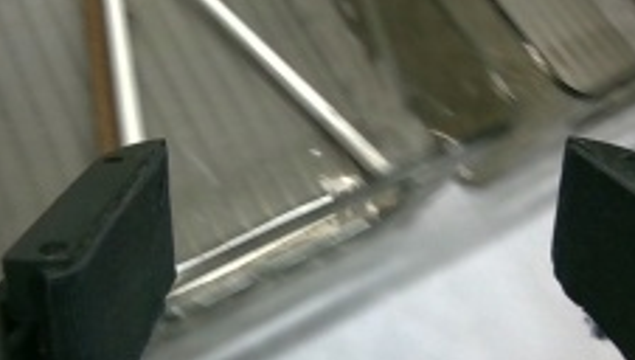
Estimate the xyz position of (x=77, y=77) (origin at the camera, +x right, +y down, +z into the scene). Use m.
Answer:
(-0.094, -0.040, 0.236)

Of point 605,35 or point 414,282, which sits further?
point 605,35

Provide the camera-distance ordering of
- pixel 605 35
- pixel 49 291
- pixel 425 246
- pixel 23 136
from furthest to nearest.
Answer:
pixel 605 35
pixel 425 246
pixel 23 136
pixel 49 291

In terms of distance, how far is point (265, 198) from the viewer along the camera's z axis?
0.234 metres

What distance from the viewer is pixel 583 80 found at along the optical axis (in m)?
0.309

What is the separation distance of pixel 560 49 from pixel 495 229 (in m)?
0.118

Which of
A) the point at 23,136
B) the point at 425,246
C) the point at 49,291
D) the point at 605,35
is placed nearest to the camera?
the point at 49,291

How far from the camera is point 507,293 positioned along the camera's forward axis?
9.67 inches

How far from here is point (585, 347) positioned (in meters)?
0.244

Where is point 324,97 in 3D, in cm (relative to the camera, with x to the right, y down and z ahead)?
(0.3, -3.6, 26.0)

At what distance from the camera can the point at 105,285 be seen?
7.3cm

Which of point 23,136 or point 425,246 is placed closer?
point 23,136

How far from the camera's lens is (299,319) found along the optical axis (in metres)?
0.220

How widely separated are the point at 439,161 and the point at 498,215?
93mm

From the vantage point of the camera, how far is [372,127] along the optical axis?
0.259 metres

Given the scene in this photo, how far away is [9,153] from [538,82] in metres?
0.186

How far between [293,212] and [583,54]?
18.8 cm

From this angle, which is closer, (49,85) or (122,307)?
(122,307)

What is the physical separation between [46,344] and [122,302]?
0.012 meters

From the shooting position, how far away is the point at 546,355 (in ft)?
0.782

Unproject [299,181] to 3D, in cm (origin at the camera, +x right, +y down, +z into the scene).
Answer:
(-0.7, 0.0, 24.1)

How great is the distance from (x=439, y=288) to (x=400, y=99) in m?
0.084

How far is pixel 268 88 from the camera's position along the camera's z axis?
0.256 meters
